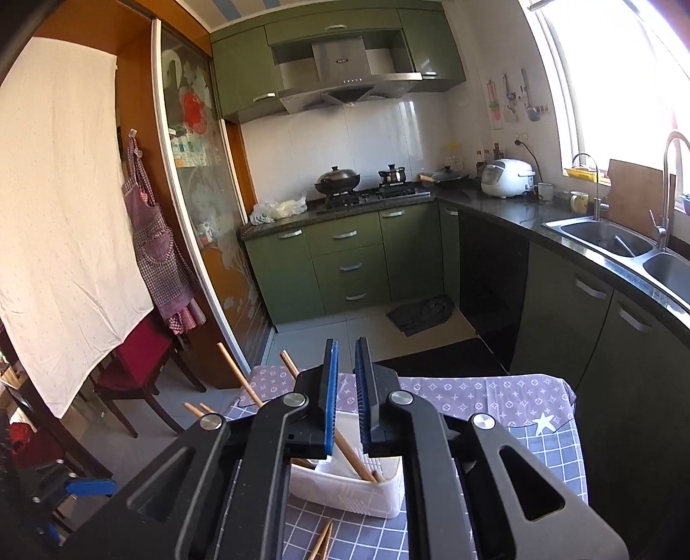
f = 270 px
The distance from the holder @ (x=349, y=487) to the red chair @ (x=138, y=358) is 51.7 in.
For the red chair @ (x=138, y=358) versus the holder @ (x=349, y=487), the deeper object is the red chair.
The point at (x=139, y=234) sits 37.5 in from the camera.
